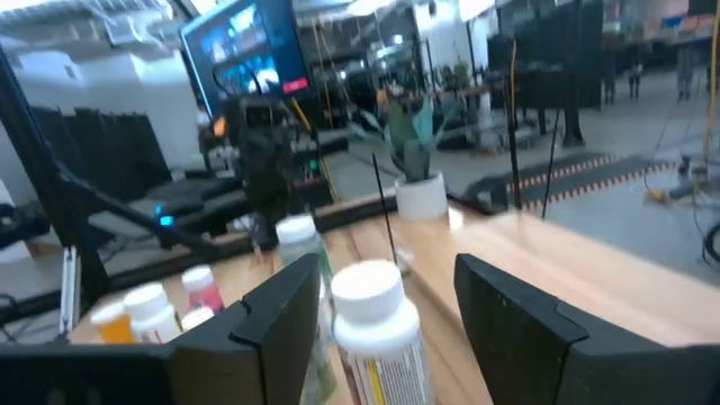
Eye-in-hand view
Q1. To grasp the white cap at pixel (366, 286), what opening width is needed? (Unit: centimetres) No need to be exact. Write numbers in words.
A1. five centimetres

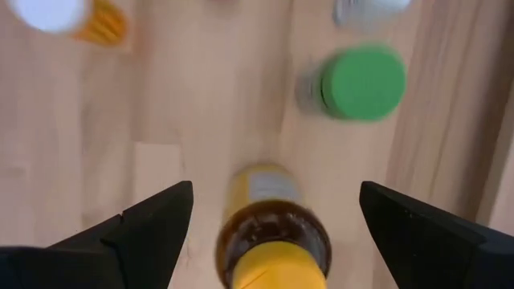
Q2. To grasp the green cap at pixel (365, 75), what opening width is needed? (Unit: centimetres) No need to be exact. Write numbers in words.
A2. five centimetres

